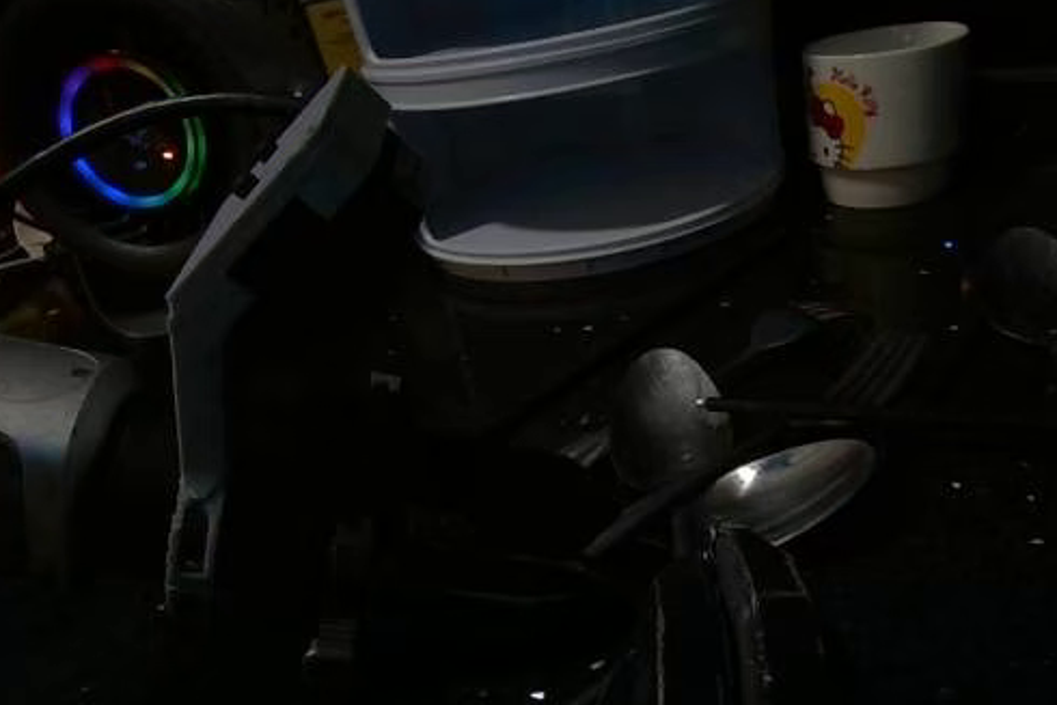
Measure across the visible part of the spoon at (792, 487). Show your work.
Physical size: about 2.4 cm
Endpoints: (774, 454), (815, 527)
Size in the image = sqrt((815 - 774)^2 + (527 - 454)^2) = 84 px
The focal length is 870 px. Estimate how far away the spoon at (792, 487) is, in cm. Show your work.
Depth = focal length * physical size / size in the image = 870 * 2.4 / 84 = 24.9 cm
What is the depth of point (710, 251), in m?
0.463
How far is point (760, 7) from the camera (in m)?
0.444
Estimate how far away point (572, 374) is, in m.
0.372
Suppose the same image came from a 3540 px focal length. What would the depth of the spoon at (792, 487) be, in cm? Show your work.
Depth = focal length * physical size / size in the image = 3540 * 2.4 / 84 = 101.1 cm
